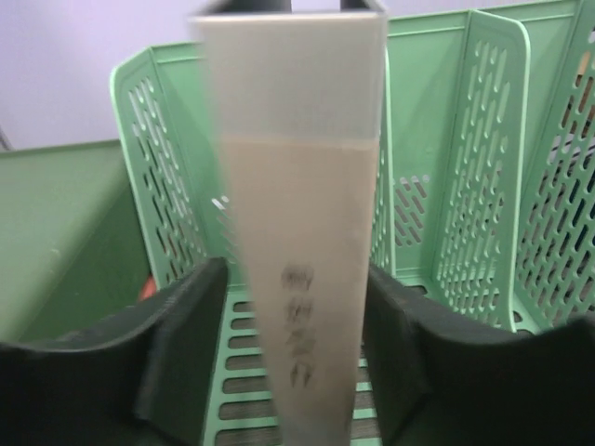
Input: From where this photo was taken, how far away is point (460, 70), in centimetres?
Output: 27.4
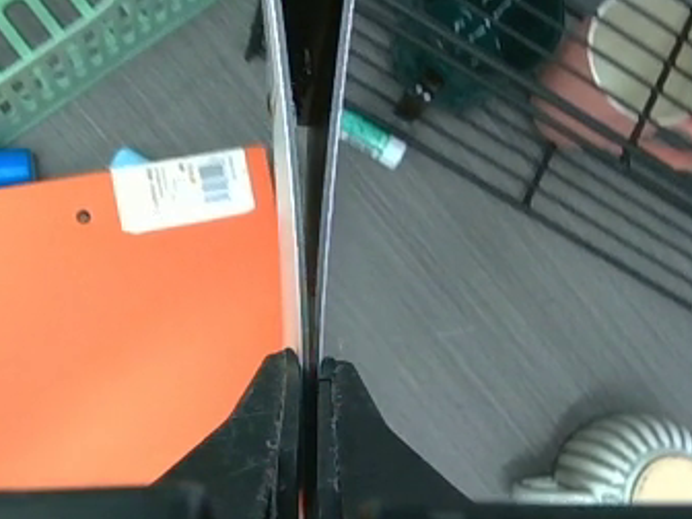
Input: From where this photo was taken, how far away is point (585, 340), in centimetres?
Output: 57.1
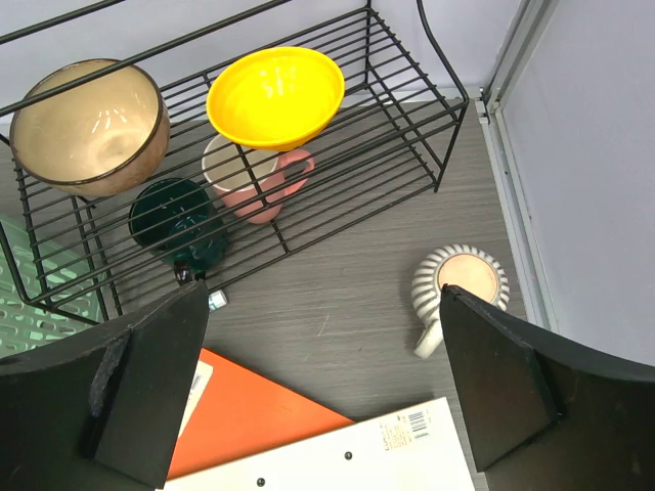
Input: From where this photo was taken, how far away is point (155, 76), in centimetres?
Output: 55.3
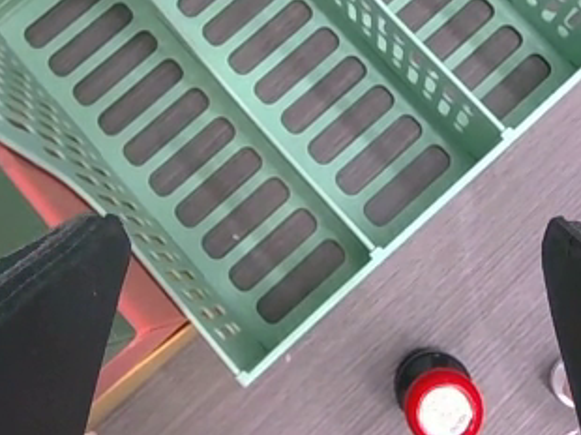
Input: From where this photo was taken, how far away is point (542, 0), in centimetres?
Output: 37.8
